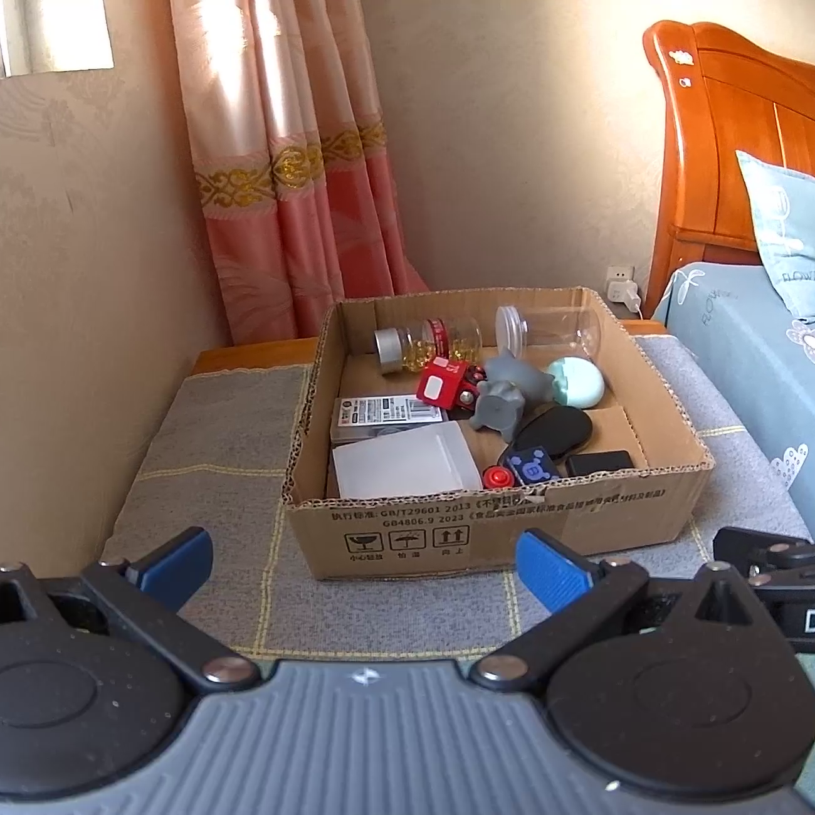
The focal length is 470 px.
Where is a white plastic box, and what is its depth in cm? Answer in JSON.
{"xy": [404, 464], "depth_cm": 27.8}
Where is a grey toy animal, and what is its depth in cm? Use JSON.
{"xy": [506, 396], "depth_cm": 31.1}
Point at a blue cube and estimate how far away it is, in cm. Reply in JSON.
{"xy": [529, 467], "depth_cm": 28.2}
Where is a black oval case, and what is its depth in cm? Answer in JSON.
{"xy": [552, 432], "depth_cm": 31.9}
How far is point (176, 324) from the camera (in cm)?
48.9
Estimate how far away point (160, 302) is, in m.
0.457
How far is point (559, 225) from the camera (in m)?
1.034
